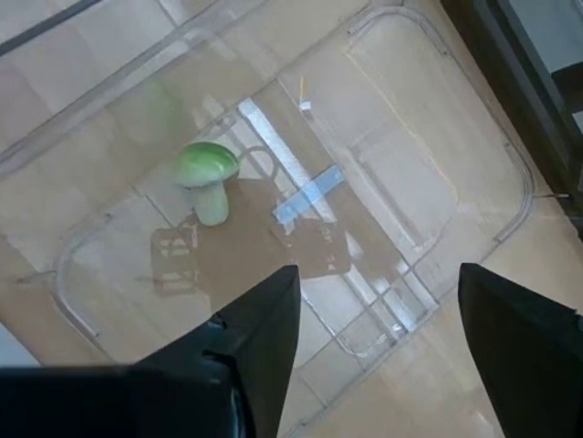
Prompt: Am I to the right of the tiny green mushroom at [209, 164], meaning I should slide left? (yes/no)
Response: Yes

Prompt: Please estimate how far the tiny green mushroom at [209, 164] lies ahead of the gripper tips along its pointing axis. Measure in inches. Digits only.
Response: 2.6

